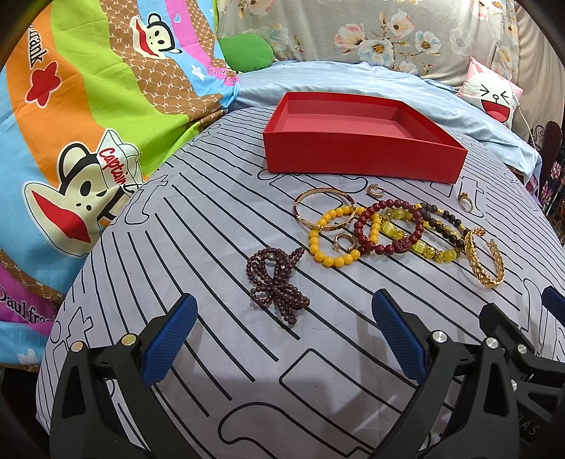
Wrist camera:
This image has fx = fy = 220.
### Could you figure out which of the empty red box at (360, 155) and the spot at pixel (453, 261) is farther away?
empty red box at (360, 155)

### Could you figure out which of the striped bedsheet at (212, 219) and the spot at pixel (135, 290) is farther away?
striped bedsheet at (212, 219)

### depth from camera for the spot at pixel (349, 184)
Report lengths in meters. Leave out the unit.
0.216

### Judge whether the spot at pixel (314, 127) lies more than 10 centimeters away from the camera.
yes

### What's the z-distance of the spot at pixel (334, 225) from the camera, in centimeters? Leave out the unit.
18.0

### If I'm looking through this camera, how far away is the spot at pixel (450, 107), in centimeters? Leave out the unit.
45.9

